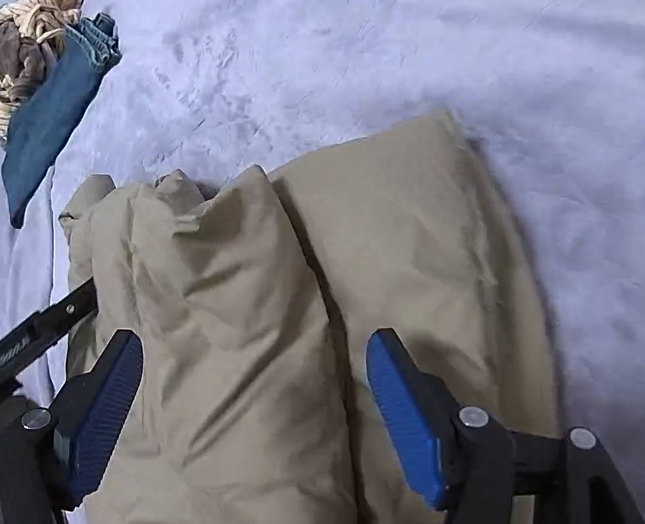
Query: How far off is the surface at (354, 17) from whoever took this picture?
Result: approximately 29.6 cm
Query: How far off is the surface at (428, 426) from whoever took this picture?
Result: approximately 8.0 cm
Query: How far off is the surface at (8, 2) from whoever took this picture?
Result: approximately 121.7 cm
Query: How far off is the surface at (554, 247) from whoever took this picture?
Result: approximately 18.7 cm
